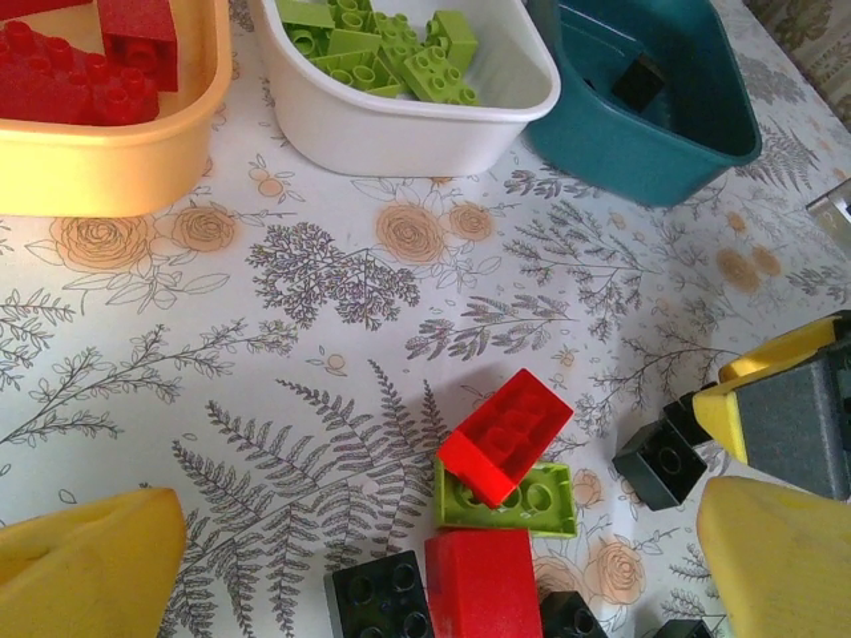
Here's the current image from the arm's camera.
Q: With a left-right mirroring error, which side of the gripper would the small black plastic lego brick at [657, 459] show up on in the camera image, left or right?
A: left
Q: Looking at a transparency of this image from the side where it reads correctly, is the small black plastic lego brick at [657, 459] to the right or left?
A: right
